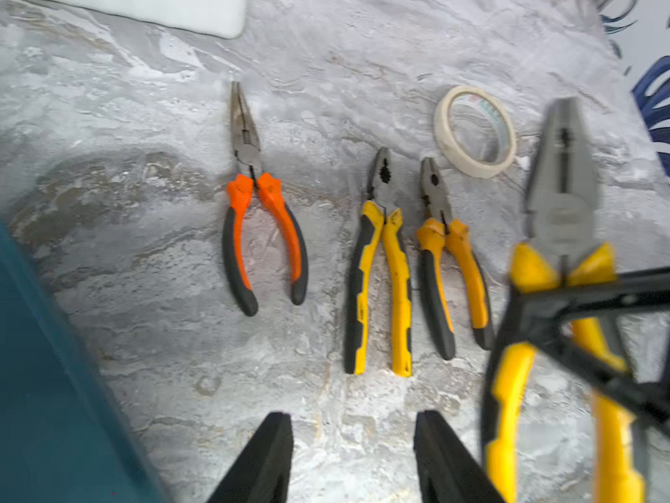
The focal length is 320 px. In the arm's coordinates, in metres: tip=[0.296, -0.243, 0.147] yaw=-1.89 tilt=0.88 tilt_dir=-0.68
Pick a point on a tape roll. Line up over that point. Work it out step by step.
Tape roll: at (476, 133)
Where the gripper would land: (275, 397)
Offset right in the picture ≈ 0.198 m
Offset up in the picture ≈ 0.243 m
Picture right, in the arm's axes = (cos(yaw), sin(yaw)) = (cos(-1.89), sin(-1.89)) = (-0.314, -0.949)
Picture up, in the arm's axes = (-sin(yaw), cos(yaw)) = (0.949, -0.314)
Move = offset right × picture right + offset up × picture up = 0.198 × (-0.314, -0.949) + 0.243 × (0.949, -0.314) = (0.168, -0.264) m
Goal = tip + move = (0.296, -0.243) + (0.168, -0.264) = (0.464, -0.507) m
Distance to move = √(0.168² + (-0.264)²) = 0.313 m
Lined up before moving (within 0.02 m)? 0.313 ≥ 0.02, so no
